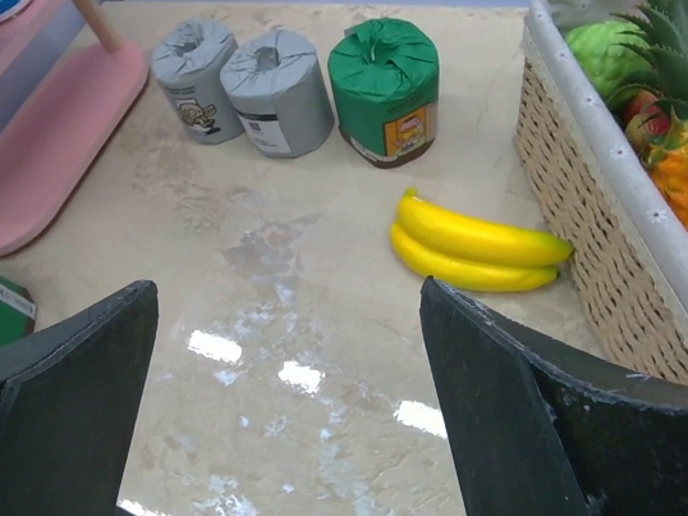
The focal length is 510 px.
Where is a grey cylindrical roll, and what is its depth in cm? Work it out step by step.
Pixel: (271, 77)
Endpoints: (255, 39), (310, 150)
Span in pixels = √((310 - 255)² + (150 - 39)²) = 124 px
Real span ≈ 14.0 cm
Depth = focal length · real span / span in pixels = 510 · 14.0 / 124 = 57.6 cm
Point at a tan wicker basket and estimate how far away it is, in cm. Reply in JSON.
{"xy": [634, 310], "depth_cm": 34.2}
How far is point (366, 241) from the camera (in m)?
0.532
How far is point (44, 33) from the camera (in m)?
0.863
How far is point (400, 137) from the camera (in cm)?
53.0
